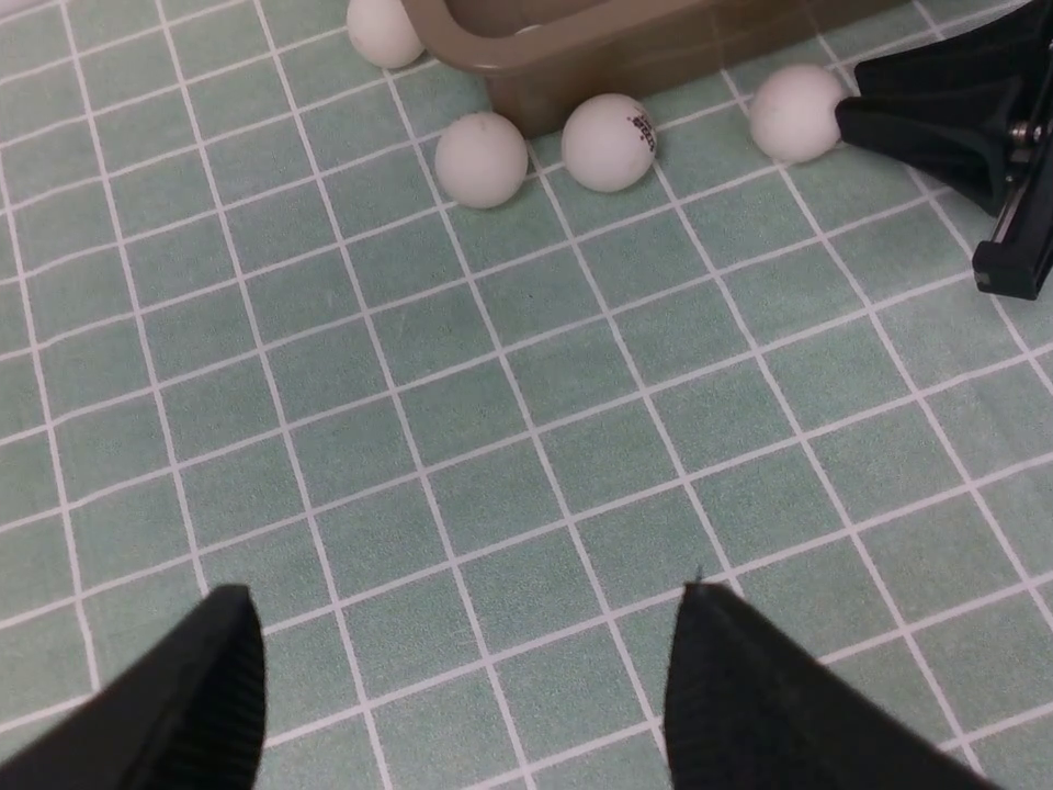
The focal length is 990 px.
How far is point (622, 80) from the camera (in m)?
0.42
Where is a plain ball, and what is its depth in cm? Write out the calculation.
Pixel: (478, 160)
Endpoints: (481, 112), (481, 207)
Apparent span = 207 - 112 = 95 px
Actual span ≈ 3.9 cm
Depth = focal length × actual span / apparent span = 990 × 3.9 / 95 = 40.6 cm
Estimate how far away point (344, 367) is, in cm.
41.4
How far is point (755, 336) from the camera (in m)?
0.40
